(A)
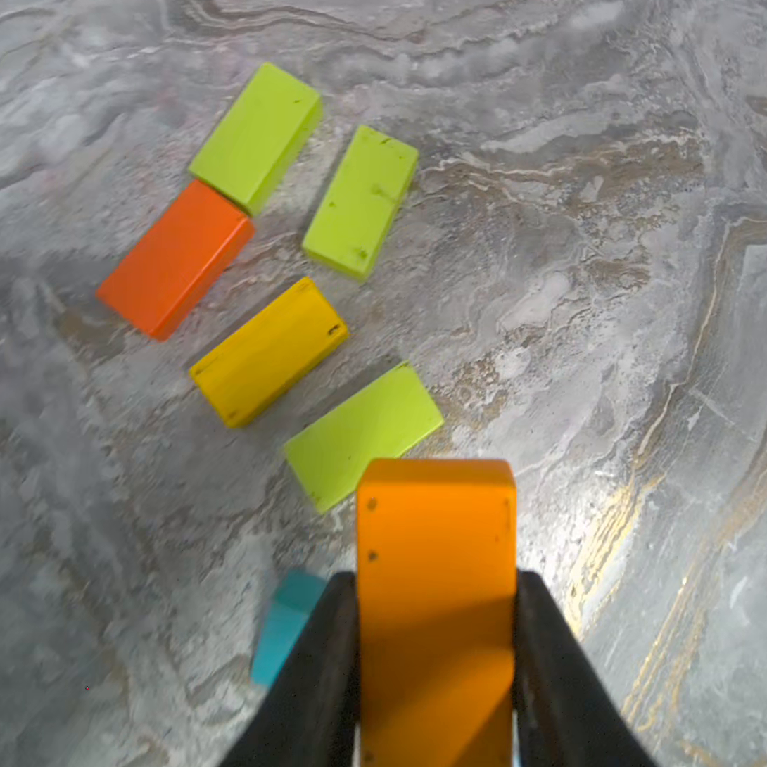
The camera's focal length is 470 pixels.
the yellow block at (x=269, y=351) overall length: 5.9cm
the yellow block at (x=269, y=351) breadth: 3.0cm
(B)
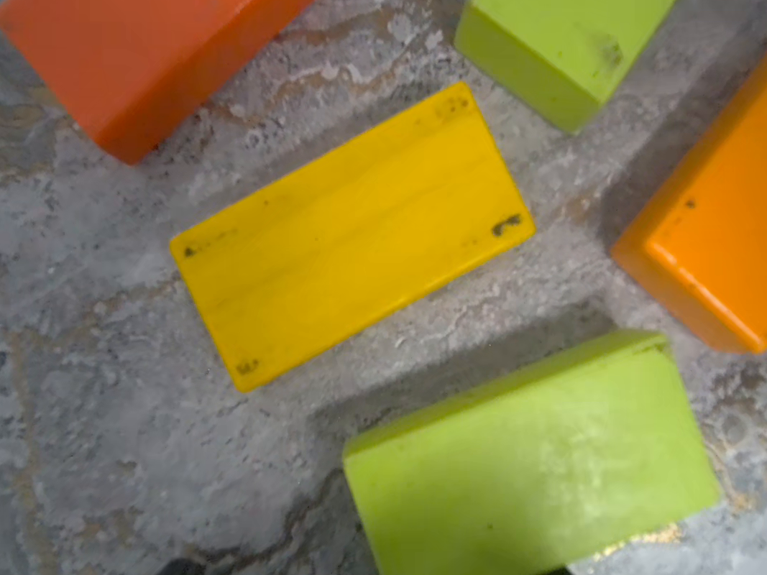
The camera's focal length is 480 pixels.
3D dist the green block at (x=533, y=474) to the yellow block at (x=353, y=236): 4.9cm
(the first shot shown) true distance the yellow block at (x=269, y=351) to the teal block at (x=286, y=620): 9.6cm
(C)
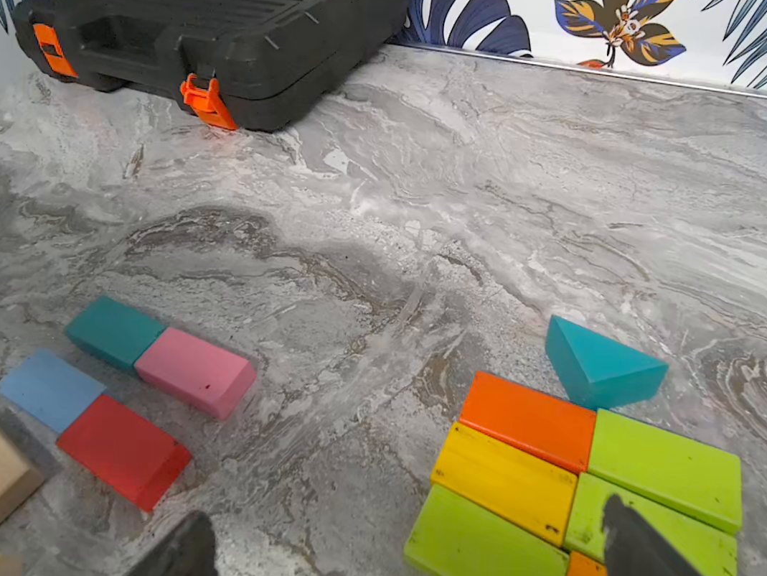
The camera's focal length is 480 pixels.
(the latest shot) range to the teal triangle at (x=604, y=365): 23.2cm
